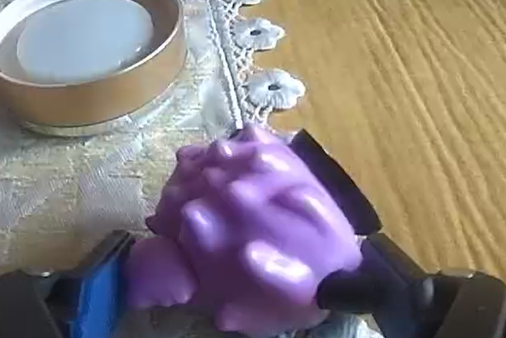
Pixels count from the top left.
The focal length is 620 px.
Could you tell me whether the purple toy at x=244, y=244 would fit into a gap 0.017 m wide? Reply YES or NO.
NO
